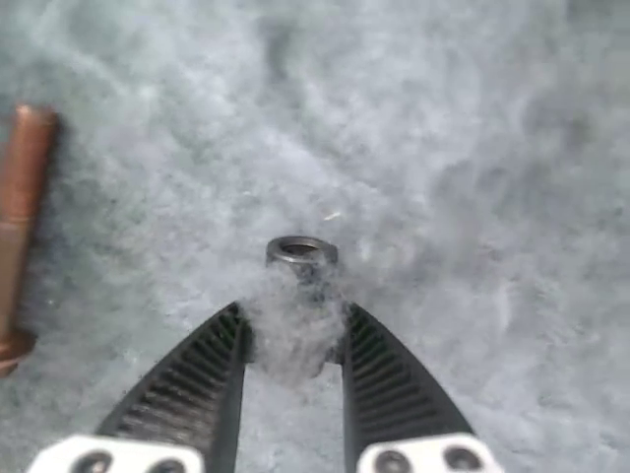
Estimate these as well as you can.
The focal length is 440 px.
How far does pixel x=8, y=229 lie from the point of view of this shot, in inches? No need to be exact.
4 inches
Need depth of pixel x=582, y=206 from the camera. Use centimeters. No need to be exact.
12 centimeters
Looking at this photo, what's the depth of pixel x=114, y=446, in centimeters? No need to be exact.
8 centimeters
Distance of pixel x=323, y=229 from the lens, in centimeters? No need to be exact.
12 centimeters
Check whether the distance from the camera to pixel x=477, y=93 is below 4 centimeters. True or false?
false
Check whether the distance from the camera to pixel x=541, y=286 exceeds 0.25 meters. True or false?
false
